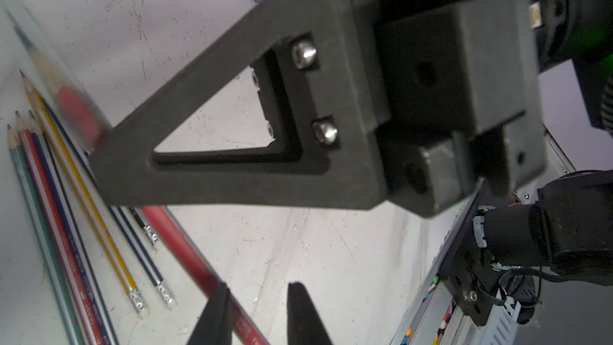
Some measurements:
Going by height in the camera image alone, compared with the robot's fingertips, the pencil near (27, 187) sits higher.
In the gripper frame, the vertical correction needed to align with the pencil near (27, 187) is 4 cm down.
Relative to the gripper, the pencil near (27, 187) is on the left.
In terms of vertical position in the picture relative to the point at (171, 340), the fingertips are further up.
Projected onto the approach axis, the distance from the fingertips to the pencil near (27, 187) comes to 10 cm.
